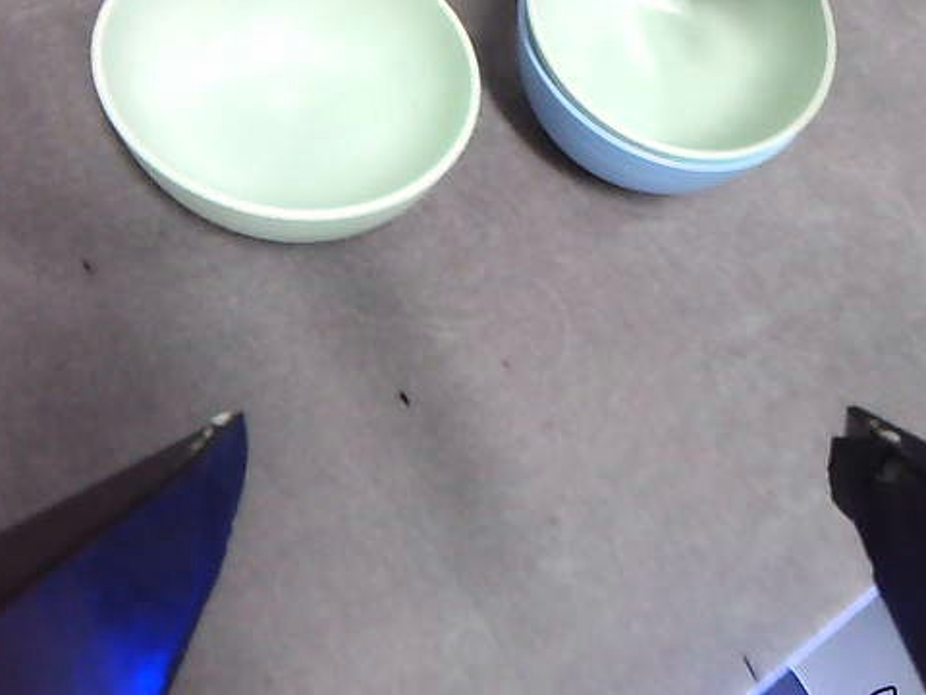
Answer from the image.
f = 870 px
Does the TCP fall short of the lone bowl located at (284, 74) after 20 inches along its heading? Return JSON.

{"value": false}

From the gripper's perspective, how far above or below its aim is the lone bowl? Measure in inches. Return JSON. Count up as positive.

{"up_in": 0.6}

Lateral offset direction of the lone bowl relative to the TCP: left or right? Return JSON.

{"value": "left"}

